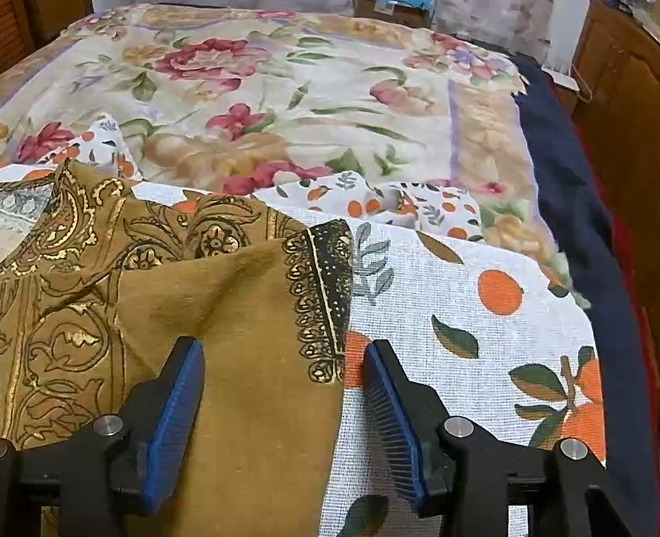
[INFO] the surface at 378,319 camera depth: 5.7 inches
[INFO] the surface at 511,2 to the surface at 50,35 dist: 71.3 inches
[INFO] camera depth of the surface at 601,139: 52.9 inches
